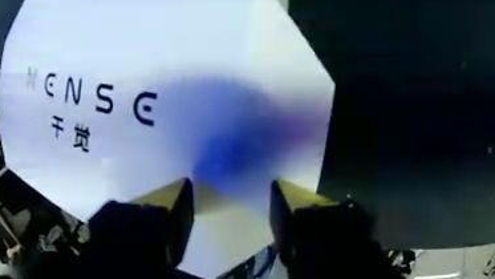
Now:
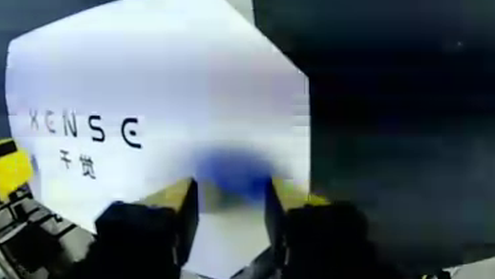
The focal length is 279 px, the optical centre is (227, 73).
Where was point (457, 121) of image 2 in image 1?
[450, 140]
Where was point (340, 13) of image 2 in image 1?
[370, 31]
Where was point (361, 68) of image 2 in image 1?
[379, 82]
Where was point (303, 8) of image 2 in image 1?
[338, 19]
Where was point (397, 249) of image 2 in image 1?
[379, 236]
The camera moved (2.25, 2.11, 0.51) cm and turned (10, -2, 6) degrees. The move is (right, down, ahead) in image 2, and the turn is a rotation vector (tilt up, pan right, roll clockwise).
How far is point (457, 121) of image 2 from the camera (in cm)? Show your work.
Match in image 1: (450, 140)
Lens distortion: too large to triangulate
Depth ≈ 10.4 cm
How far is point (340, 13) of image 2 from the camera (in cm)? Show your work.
Match in image 1: (370, 31)
Lens distortion: too large to triangulate
Depth ≈ 12.3 cm
